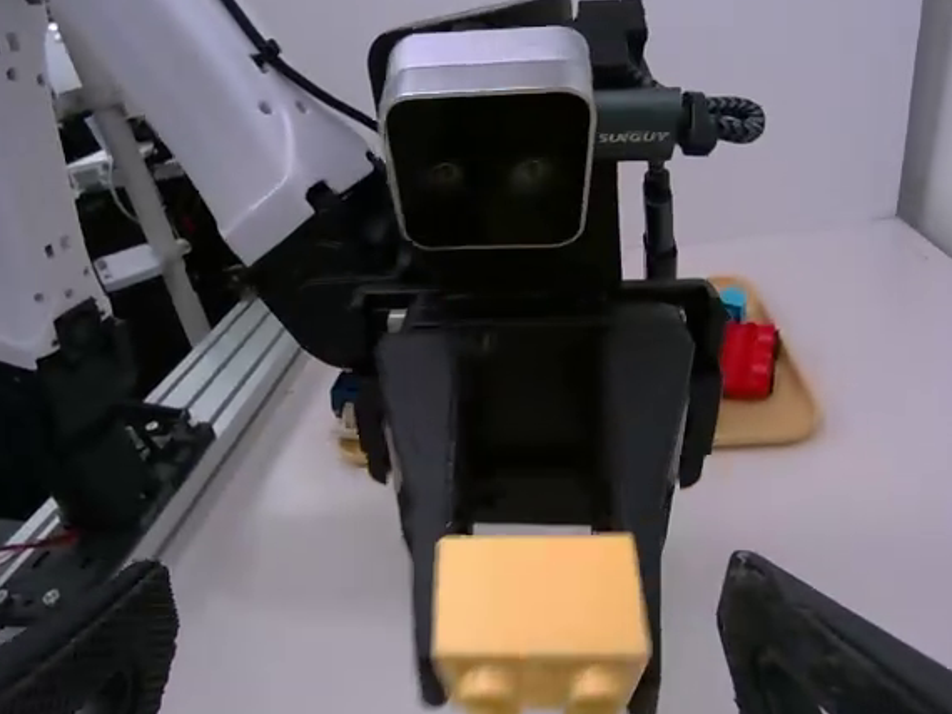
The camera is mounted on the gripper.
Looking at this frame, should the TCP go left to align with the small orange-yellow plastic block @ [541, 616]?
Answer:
no
